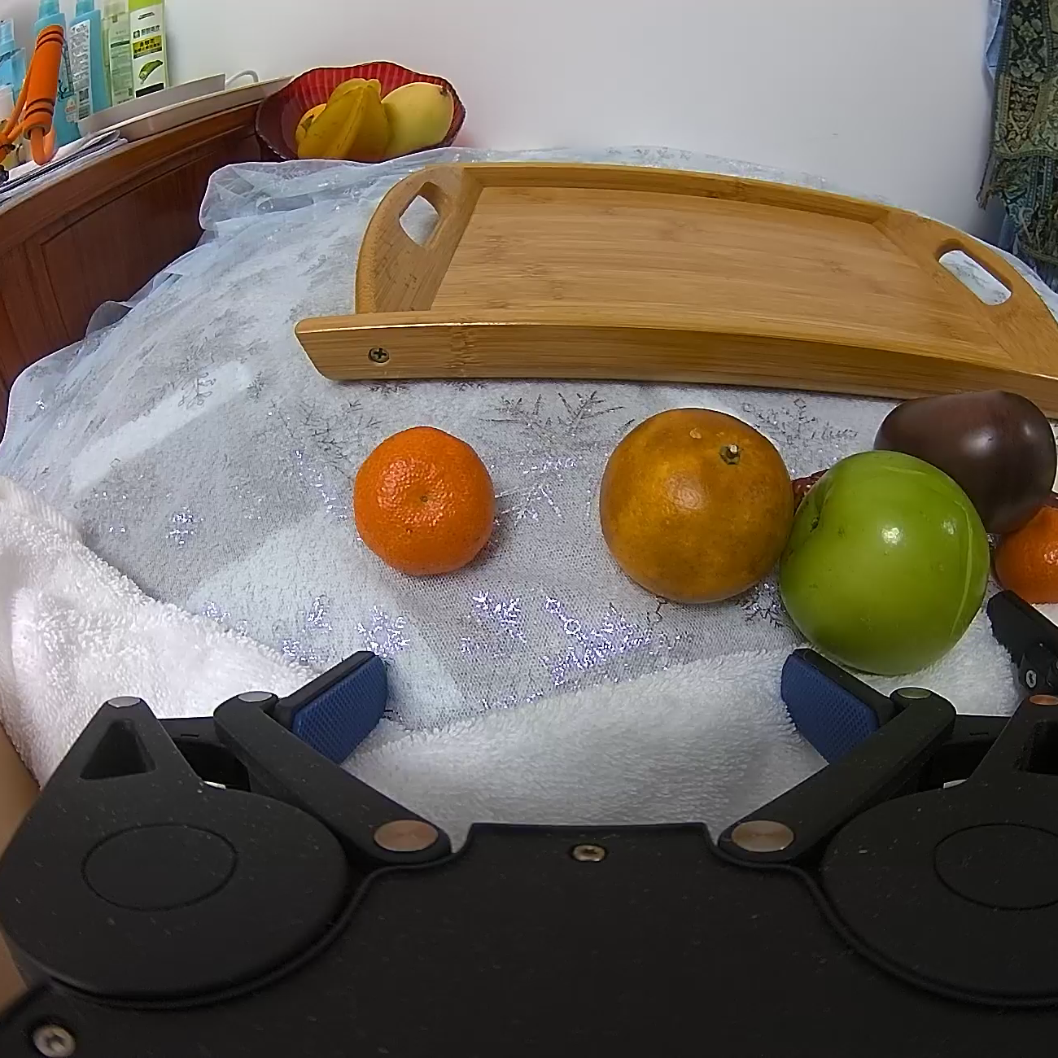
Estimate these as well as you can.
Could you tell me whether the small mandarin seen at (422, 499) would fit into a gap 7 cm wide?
Yep
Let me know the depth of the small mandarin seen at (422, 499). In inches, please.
6.2 in
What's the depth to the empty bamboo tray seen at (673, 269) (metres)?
0.294 m
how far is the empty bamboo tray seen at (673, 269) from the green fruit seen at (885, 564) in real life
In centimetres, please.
21.6 cm
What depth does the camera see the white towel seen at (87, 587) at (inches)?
5.4 in
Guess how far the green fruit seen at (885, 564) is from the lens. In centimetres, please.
13.0 cm
